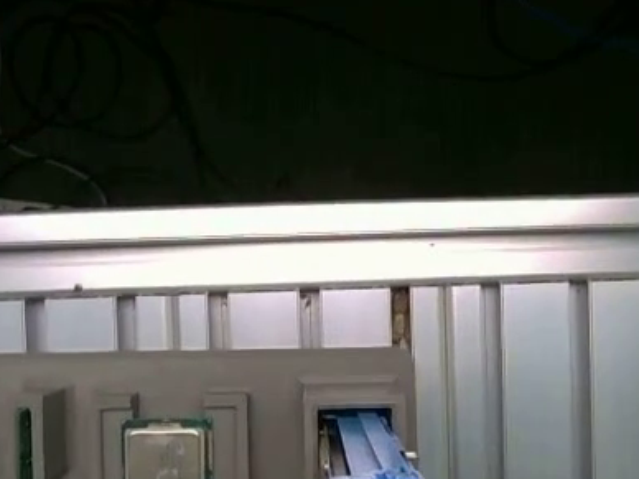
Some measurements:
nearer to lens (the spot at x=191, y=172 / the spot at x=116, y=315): The spot at x=116, y=315.
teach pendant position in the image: Not in this picture.
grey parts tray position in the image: x=233, y=376
